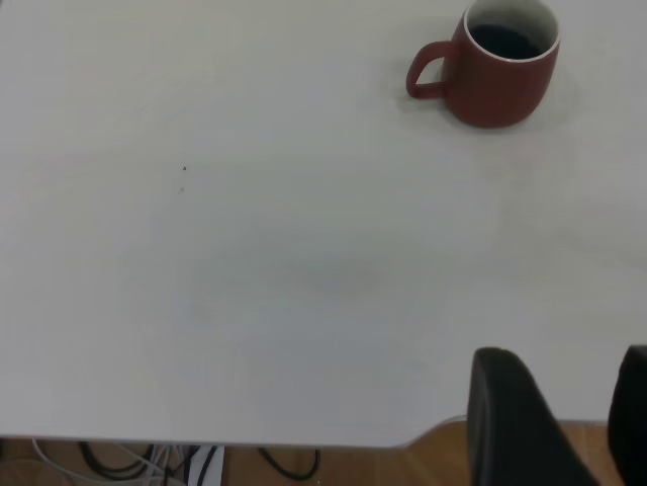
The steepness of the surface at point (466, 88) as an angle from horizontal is 88 deg.
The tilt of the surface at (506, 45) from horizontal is 25 deg.
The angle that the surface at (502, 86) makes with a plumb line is 1 deg.
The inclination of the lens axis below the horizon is 64 deg.
